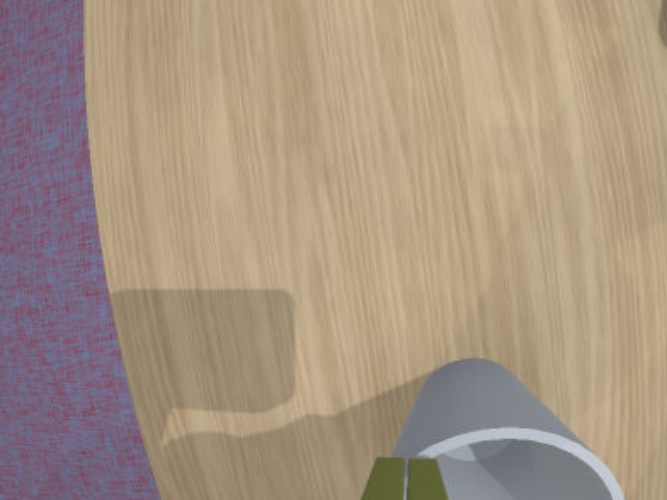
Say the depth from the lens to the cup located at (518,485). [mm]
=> 184 mm
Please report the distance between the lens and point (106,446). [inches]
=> 39.8 in
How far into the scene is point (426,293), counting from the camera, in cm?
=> 22.2 cm
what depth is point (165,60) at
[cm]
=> 23.9 cm
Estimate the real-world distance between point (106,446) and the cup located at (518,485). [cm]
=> 106.0 cm
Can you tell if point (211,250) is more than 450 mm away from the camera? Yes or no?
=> no
